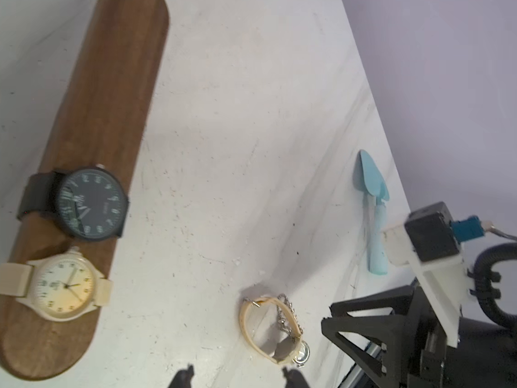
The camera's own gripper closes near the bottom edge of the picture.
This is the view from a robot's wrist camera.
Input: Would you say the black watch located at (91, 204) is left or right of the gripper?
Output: left
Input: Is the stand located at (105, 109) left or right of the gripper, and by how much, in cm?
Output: left by 8.6 cm
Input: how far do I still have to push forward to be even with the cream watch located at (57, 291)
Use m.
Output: about 0.061 m
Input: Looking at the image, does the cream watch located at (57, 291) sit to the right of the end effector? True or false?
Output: false
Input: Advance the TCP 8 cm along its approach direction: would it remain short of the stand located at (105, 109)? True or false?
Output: true
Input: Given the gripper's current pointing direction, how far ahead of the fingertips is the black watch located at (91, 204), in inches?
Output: about 3.8 in
